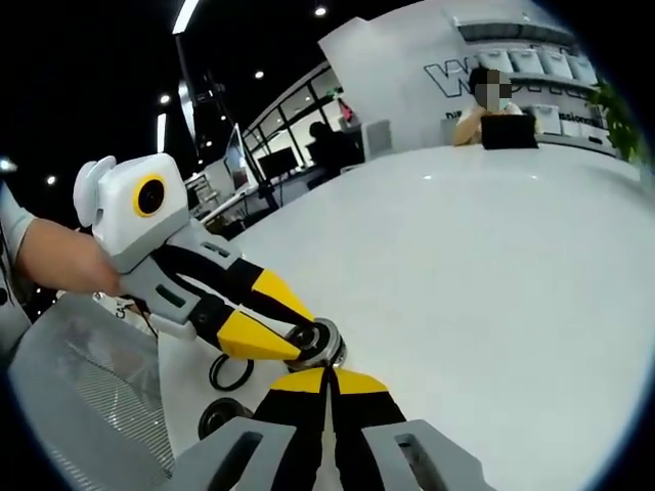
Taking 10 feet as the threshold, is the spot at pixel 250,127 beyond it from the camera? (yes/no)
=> yes
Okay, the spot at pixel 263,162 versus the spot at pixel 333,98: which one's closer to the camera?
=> the spot at pixel 263,162
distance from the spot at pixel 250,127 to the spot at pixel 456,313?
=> 16 feet
